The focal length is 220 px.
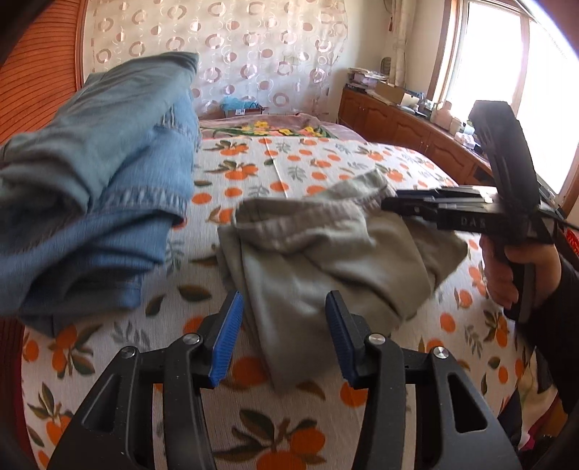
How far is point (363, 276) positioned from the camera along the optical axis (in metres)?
0.140

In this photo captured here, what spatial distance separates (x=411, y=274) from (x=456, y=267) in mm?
63

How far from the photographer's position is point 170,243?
175mm

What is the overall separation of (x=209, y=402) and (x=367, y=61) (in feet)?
8.607

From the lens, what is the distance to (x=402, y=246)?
154 millimetres

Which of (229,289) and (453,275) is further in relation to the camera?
(453,275)

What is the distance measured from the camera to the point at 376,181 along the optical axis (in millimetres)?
227

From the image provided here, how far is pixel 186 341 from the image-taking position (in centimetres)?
7.3

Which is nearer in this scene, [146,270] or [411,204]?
[146,270]

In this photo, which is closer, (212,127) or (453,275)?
(453,275)

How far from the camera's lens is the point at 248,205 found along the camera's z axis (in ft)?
0.527

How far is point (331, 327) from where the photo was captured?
0.335 ft

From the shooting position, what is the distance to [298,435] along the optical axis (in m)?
0.092

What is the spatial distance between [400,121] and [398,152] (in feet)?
4.449

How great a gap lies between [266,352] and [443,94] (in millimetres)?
2256

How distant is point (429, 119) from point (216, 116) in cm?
180.2

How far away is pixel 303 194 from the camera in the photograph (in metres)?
0.243

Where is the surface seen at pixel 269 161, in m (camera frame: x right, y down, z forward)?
(-0.019, -0.109, 0.287)

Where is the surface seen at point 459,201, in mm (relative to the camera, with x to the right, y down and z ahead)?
(141, -33, 137)

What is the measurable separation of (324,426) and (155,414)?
0.329 feet

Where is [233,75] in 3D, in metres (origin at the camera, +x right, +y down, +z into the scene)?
(-0.425, -1.411, 1.463)

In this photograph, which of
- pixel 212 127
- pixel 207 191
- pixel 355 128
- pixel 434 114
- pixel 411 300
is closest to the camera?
pixel 411 300

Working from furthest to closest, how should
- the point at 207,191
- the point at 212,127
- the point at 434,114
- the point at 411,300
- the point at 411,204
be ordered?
the point at 434,114, the point at 212,127, the point at 207,191, the point at 411,204, the point at 411,300
